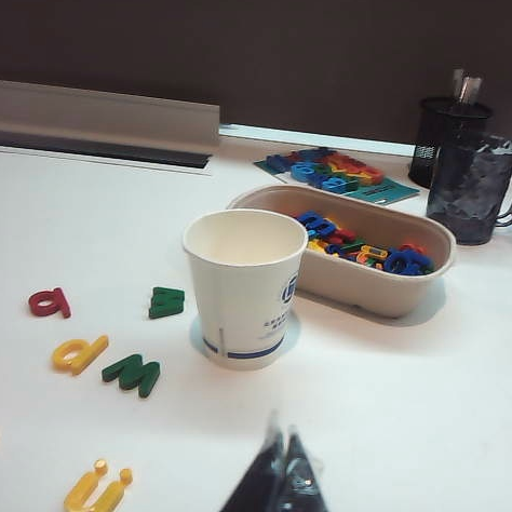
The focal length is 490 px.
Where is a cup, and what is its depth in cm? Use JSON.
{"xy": [244, 252], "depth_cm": 33.2}
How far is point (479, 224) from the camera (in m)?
0.495
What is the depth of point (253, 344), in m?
0.304
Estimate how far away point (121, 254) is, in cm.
41.6
